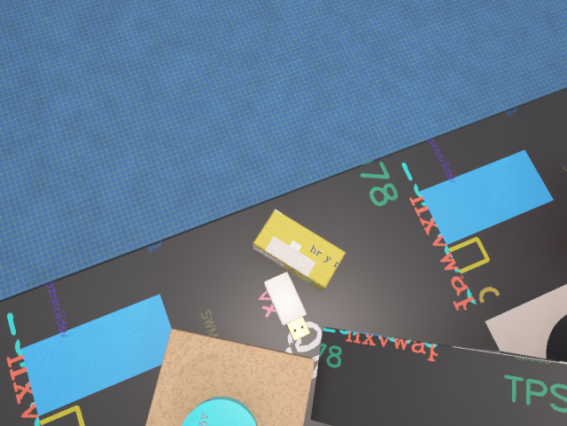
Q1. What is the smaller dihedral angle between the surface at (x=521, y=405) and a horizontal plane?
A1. 30 deg

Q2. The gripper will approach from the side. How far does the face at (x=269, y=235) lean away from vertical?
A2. 90 deg

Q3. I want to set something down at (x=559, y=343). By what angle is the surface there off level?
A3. 90 deg

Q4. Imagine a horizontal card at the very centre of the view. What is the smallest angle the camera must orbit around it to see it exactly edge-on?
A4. 75 deg

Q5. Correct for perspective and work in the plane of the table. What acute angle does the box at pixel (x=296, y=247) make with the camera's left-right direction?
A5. 32 deg

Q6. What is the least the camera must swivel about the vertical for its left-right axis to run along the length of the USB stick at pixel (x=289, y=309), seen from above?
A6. 66 deg

